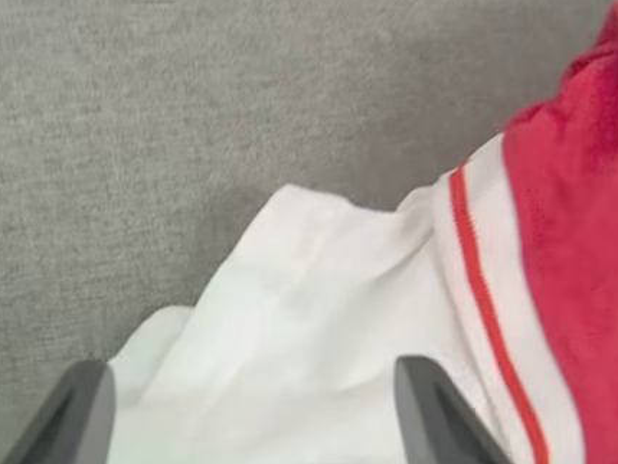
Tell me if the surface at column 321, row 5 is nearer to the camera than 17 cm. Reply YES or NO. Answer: NO.
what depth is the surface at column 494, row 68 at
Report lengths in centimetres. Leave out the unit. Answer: 23.6
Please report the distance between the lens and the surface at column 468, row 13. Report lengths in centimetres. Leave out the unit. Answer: 24.0
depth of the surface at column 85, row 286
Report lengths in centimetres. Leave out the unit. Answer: 17.4
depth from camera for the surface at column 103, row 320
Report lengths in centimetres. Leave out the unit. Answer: 17.3
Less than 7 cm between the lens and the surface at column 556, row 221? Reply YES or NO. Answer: NO.
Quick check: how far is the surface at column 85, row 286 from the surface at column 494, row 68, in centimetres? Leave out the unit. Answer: 14.7
